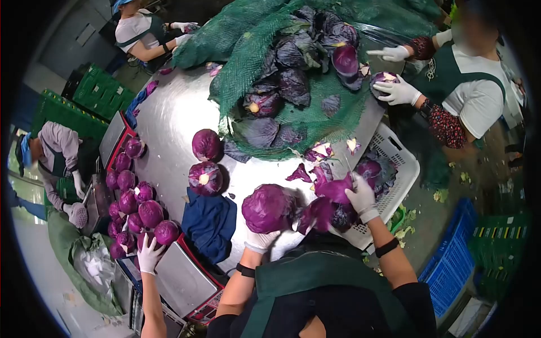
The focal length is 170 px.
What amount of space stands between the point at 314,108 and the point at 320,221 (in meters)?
0.40

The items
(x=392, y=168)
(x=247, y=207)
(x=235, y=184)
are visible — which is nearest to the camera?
(x=247, y=207)

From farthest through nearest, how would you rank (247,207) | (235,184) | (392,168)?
(392,168) → (235,184) → (247,207)

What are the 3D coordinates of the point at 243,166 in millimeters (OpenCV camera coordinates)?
(-101, 0, 601)

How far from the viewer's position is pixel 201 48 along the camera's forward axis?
0.63m

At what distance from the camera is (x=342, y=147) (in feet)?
1.85

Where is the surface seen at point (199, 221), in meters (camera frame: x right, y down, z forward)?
(-0.260, 0.194, 0.552)

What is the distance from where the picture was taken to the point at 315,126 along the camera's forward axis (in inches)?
21.54

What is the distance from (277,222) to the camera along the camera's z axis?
0.37 metres

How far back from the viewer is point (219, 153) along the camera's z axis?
605mm

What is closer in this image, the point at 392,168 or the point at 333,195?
the point at 333,195

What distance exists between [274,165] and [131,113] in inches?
38.33

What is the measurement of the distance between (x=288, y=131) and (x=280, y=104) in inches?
4.76

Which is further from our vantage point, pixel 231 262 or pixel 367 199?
pixel 231 262

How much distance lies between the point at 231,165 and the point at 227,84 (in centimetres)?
28.0

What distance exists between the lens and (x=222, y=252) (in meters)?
0.51

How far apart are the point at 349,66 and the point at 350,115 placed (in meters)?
0.21

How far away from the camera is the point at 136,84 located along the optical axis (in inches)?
68.04

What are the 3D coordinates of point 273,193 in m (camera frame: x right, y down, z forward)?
(0.001, 0.060, 0.394)

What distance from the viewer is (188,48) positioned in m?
0.66

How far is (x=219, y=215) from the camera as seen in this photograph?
1.835 feet

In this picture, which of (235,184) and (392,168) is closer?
(235,184)

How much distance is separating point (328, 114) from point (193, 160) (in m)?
0.54
